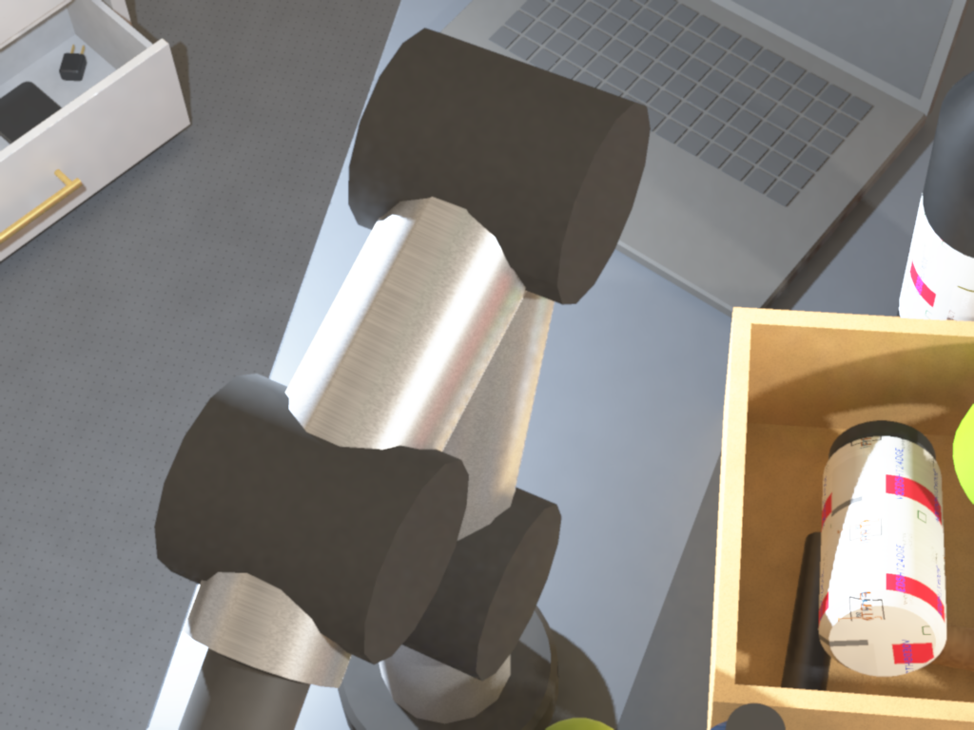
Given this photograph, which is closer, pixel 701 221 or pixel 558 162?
pixel 558 162

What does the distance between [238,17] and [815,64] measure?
1.24 metres

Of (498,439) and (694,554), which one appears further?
(694,554)

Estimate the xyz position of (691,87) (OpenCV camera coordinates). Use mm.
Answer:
(148, -201, 1490)

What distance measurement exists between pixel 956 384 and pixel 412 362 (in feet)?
1.57

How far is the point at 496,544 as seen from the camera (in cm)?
105.6

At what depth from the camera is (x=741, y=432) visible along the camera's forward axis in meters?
1.21

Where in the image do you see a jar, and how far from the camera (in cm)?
(882, 550), 117.4 cm

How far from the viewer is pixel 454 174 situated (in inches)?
36.85

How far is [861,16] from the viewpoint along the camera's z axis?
1.46m

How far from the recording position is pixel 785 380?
4.264ft

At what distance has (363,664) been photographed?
4.045 feet

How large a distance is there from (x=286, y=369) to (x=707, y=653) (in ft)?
1.14

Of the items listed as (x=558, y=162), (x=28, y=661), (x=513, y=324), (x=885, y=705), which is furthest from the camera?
(x=28, y=661)

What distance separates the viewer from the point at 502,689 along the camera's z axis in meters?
1.22

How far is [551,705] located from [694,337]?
0.29 m

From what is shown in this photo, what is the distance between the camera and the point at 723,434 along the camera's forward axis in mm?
1328

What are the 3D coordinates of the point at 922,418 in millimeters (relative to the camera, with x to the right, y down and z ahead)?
(280, 35, 1320)
